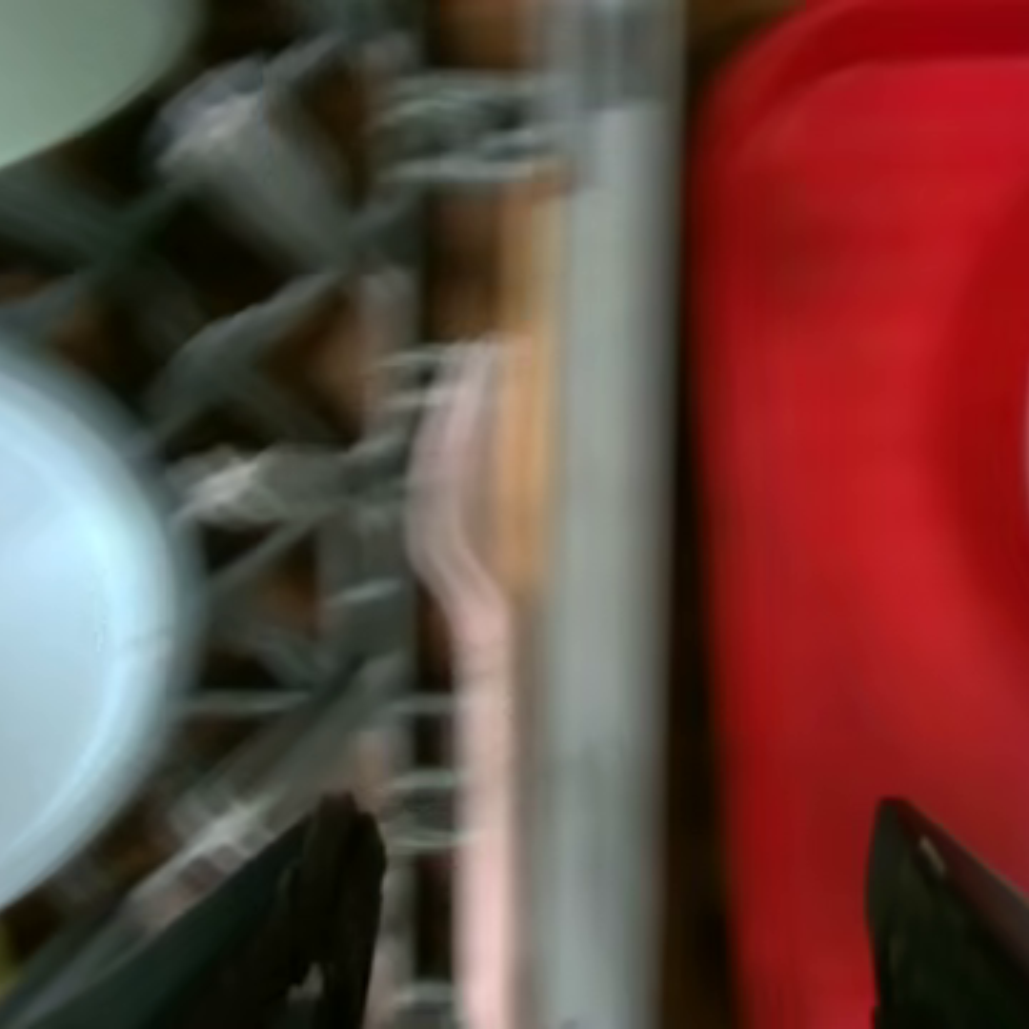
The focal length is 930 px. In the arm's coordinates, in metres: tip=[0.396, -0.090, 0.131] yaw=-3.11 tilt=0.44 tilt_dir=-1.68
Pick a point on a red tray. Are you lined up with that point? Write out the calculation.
Red tray: at (924, 130)
Where the gripper would land: (584, 637)
Offset right in the picture ≈ 0.082 m
Offset up in the picture ≈ 0.127 m
Picture right, in the arm's axes = (cos(yaw), sin(yaw)) = (cos(-3.11), sin(-3.11)) = (-1.000, -0.032)
Picture up, in the arm's axes = (-sin(yaw), cos(yaw)) = (0.032, -1.000)
Move = offset right * picture right + offset up * picture up = 0.082 * (-1.000, -0.032) + 0.127 * (0.032, -1.000) = (-0.078, -0.130) m
Target = tip + move = (0.396, -0.090) + (-0.078, -0.130) = (0.318, -0.220) m
Distance to move = sqrt((-0.078)^2 + (-0.130)^2) = 0.152 m
Lined up (within 0.02 m)? 0.152 >= 0.02, so no
